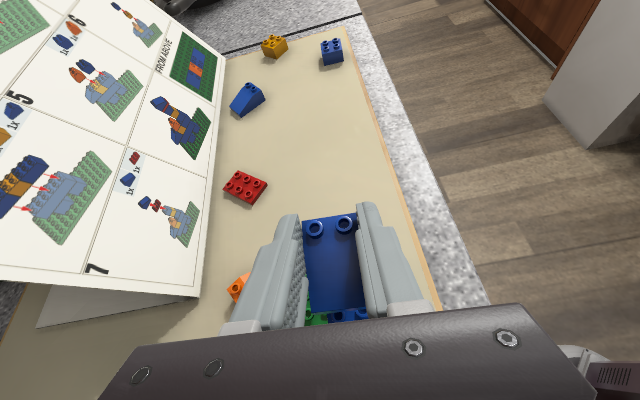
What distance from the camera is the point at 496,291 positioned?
40.26 inches

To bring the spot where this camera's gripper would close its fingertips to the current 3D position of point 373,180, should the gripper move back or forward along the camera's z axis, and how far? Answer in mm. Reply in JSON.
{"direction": "forward", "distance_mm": 144}

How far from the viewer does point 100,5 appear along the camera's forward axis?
1.084 feet

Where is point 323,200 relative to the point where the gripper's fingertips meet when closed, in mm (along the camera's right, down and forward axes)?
(-2, -16, 144)

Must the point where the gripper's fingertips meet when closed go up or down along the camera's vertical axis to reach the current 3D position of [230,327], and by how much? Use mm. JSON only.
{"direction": "down", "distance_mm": 21}

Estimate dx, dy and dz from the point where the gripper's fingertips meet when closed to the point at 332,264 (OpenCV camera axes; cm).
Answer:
(0.0, 1.7, -1.1)

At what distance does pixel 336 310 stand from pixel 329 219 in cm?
4.8

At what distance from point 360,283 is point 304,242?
0.119 feet

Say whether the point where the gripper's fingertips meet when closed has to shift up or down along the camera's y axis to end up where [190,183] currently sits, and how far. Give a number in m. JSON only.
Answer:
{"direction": "up", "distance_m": 0.036}

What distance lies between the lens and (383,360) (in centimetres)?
5.3

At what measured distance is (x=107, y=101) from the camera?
28.2 centimetres

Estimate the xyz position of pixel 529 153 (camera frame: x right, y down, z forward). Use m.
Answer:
(1.000, -0.222, 1.282)

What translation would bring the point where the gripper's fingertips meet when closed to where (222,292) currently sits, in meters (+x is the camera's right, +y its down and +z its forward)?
(-0.103, 0.075, 0.115)

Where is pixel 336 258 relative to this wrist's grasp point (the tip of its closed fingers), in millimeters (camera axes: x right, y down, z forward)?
(3, 14, -11)

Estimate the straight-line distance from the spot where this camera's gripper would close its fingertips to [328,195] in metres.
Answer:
0.148

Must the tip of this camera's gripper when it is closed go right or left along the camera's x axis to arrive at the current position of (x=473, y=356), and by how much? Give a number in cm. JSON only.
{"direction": "right", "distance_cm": 2.3}

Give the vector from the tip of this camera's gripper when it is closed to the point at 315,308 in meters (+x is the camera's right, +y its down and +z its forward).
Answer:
(-0.008, 0.039, -0.014)

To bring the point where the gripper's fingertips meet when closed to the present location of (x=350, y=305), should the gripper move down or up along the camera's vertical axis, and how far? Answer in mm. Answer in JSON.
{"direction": "down", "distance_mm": 37}

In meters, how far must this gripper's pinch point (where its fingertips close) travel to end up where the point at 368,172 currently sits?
0.165

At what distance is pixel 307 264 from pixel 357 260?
2.6 cm
